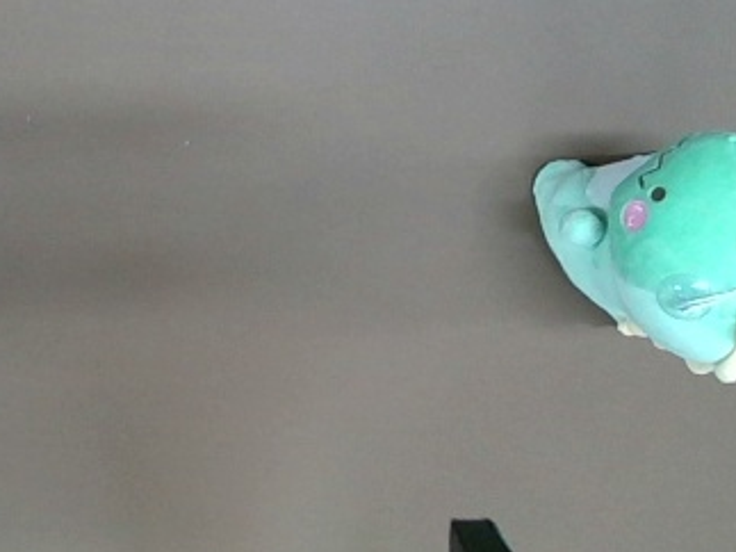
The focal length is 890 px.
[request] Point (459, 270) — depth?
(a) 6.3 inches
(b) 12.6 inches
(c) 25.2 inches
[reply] c
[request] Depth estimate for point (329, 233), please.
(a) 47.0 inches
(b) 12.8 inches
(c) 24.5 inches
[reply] c
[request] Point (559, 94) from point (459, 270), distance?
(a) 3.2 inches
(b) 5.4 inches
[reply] b
